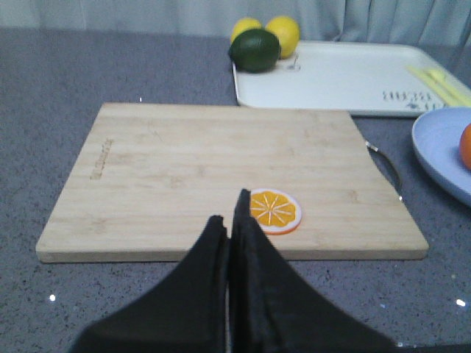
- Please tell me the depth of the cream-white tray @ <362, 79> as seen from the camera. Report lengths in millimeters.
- 632 mm
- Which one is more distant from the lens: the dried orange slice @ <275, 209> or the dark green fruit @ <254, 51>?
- the dark green fruit
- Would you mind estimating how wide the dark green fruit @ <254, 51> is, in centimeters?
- 7.7 cm
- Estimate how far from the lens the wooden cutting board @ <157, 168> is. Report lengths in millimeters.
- 376 mm
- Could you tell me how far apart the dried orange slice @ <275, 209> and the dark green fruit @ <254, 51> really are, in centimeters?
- 33.9 cm
